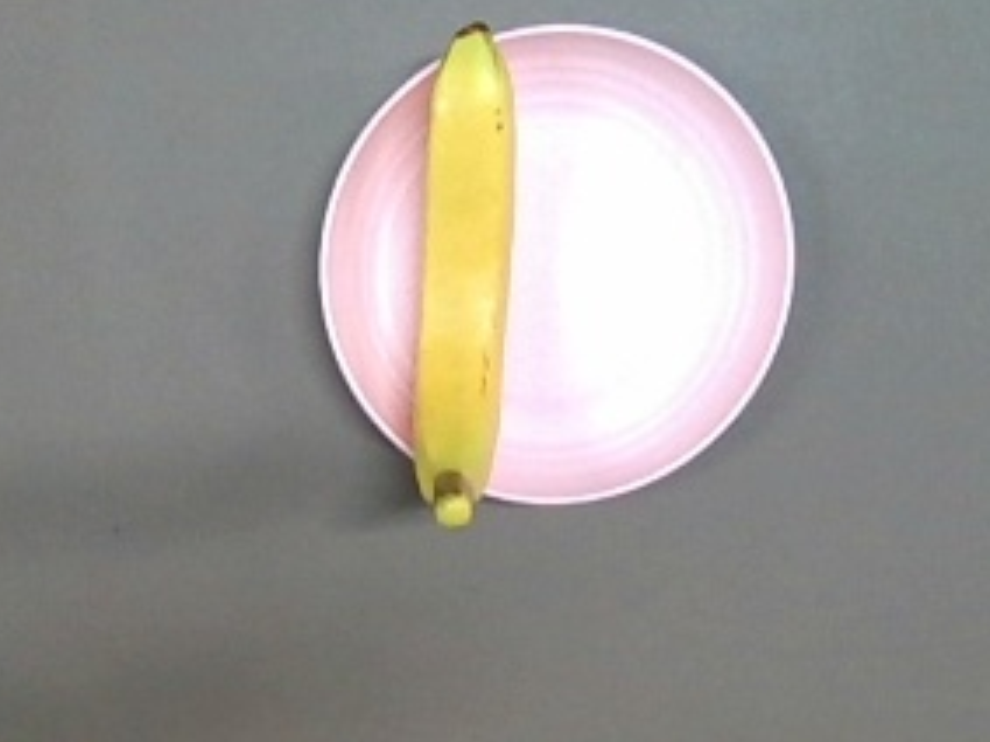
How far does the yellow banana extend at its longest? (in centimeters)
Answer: 18.8 centimeters
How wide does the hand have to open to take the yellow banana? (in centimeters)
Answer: 3.3 centimeters
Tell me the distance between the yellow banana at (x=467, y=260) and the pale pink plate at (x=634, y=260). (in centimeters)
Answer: 10.9 centimeters
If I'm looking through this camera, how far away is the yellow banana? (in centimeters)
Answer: 50.6 centimeters
